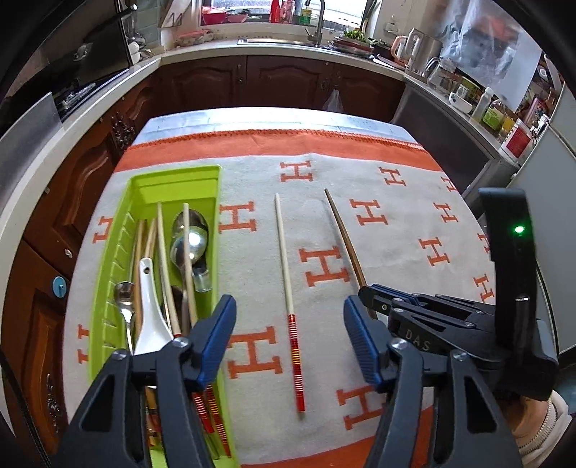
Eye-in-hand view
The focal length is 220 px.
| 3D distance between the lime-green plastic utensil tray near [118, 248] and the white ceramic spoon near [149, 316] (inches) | 3 |
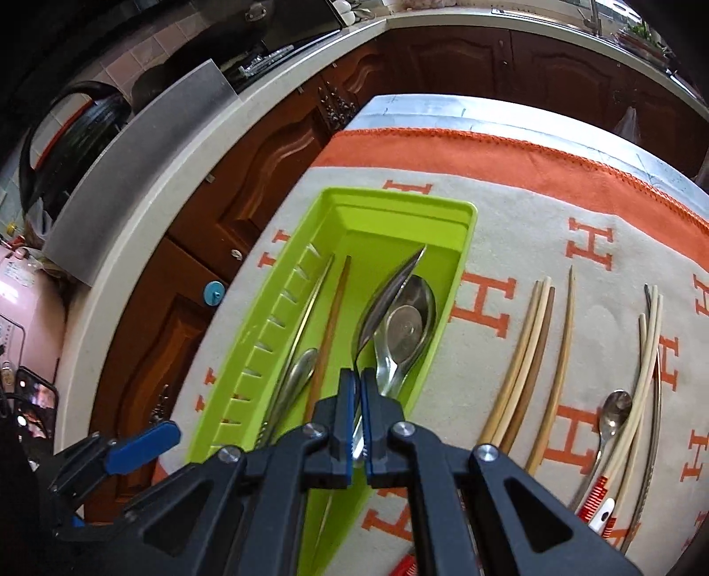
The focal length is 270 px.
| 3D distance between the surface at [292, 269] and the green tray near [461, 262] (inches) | 5 |
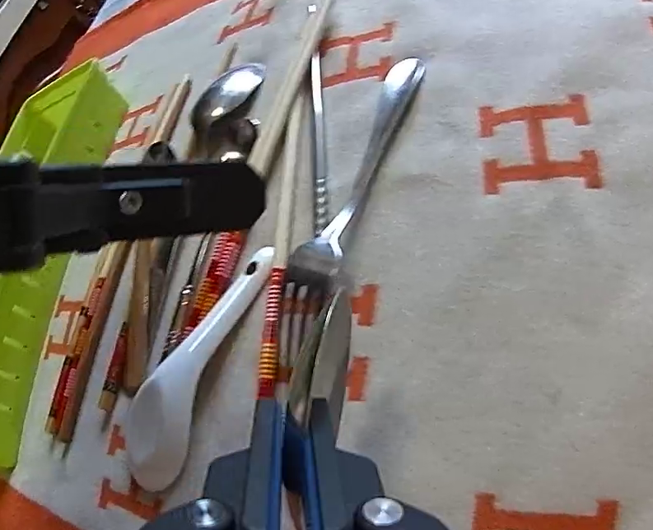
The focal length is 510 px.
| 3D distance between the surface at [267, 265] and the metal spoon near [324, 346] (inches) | 3 |
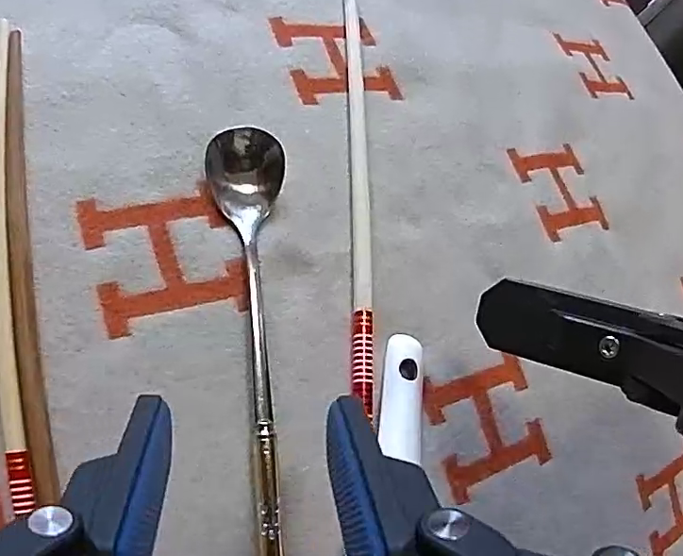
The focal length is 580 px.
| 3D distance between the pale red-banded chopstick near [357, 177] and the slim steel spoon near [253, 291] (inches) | 2 |
